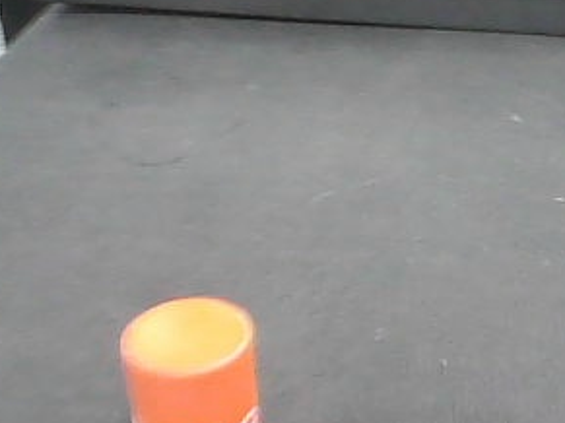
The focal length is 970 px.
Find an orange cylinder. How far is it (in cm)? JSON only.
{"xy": [187, 352], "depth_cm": 32.8}
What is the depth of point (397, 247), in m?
0.534
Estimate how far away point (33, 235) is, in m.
0.533
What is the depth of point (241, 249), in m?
0.528
